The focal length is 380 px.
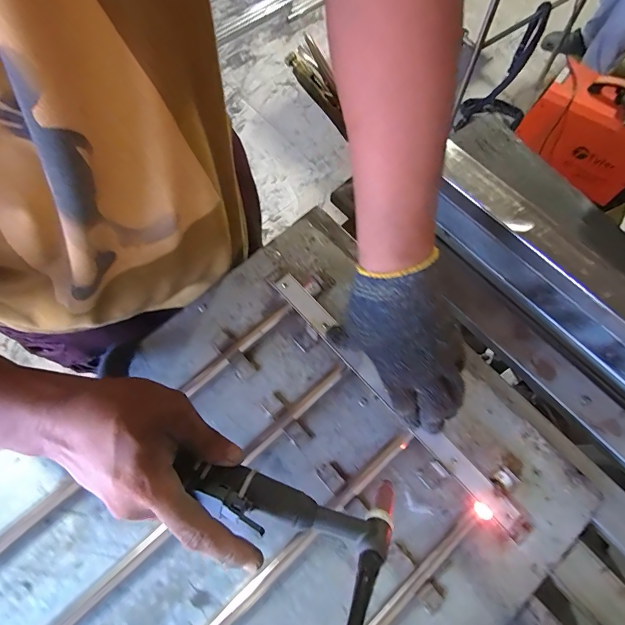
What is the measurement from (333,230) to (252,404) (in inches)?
10.01

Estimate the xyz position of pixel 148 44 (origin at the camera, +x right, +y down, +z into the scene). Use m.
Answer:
(-0.095, -0.156, 0.222)

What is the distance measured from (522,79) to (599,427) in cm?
207.2

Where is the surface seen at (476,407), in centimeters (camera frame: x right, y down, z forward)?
(18.7, 10.9, 42.6)

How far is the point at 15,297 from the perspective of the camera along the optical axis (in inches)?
14.30

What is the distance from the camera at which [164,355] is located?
44.9cm

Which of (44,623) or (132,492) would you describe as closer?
(132,492)

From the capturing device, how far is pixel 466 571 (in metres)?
0.371

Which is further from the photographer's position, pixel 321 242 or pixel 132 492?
pixel 321 242

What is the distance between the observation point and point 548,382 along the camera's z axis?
1.482ft

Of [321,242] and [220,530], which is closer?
[220,530]

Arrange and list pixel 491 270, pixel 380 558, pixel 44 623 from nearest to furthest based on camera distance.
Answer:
pixel 380 558 → pixel 44 623 → pixel 491 270

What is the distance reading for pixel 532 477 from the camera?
40.0 cm

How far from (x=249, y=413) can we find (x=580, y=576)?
384mm

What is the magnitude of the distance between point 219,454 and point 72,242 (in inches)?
7.48

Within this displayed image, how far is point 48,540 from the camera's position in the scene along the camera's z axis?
0.387 m

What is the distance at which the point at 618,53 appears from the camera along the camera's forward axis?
5.343 feet

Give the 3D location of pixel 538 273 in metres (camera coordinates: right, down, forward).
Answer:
(0.270, -0.047, 0.447)

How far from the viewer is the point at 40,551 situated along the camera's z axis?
1.258ft

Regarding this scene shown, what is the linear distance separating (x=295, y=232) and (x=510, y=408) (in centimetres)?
34.2

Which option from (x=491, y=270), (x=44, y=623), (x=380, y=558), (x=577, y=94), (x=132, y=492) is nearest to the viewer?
(x=132, y=492)

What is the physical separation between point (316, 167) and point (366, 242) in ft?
4.685

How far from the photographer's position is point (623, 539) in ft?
1.287
